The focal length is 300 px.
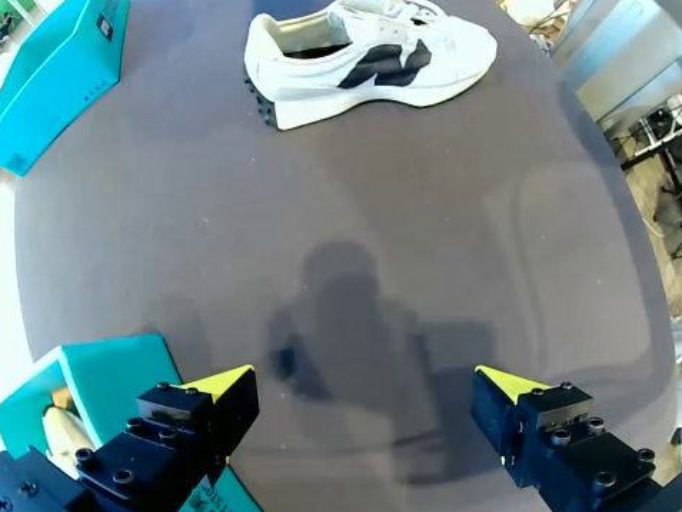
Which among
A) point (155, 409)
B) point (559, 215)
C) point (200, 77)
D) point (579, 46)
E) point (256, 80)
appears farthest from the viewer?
point (579, 46)

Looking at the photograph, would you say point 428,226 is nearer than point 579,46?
Yes

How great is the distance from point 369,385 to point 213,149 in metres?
0.30

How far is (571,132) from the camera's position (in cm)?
29.9

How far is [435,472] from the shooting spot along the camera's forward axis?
0.816 feet

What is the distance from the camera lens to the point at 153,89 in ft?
1.06

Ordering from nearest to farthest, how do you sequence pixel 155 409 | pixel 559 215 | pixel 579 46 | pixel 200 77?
pixel 155 409 → pixel 559 215 → pixel 200 77 → pixel 579 46

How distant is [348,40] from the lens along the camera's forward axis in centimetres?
26.5

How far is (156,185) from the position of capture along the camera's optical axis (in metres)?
0.30

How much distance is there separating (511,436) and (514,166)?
309 mm

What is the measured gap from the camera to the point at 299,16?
13.18 inches

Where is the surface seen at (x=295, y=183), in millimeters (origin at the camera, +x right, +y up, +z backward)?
(-46, 72, -295)

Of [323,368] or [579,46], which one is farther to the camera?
[579,46]

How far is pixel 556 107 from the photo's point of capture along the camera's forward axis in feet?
1.00

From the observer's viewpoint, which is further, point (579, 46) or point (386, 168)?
point (579, 46)

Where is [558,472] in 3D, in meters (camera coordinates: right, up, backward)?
(0.049, -0.051, -0.042)

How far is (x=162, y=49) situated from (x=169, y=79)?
0.309 ft

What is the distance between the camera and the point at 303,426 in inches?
10.28

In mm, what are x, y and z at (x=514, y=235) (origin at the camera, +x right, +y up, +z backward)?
(182, 22, -282)

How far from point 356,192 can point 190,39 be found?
37.5 cm

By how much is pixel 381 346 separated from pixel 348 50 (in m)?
0.27

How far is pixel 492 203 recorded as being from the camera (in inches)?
11.30

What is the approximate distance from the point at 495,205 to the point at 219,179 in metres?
0.29
